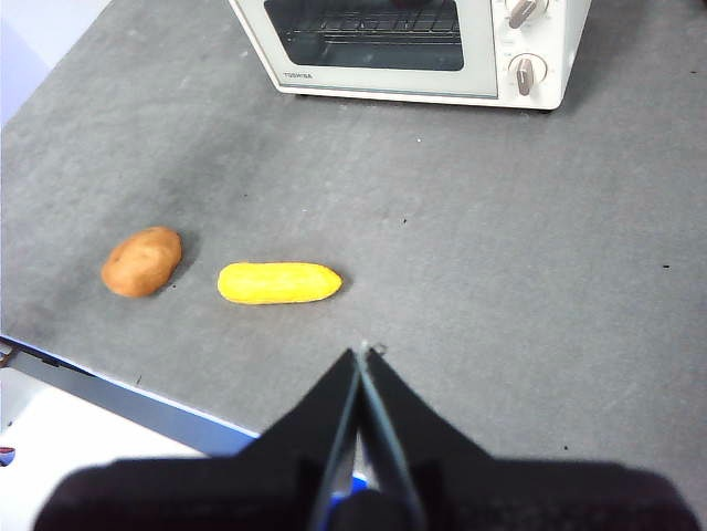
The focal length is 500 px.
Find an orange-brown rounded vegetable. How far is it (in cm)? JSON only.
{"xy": [140, 264], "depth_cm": 55.1}
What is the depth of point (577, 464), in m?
0.059
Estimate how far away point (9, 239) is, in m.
0.710
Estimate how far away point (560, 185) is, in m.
0.511
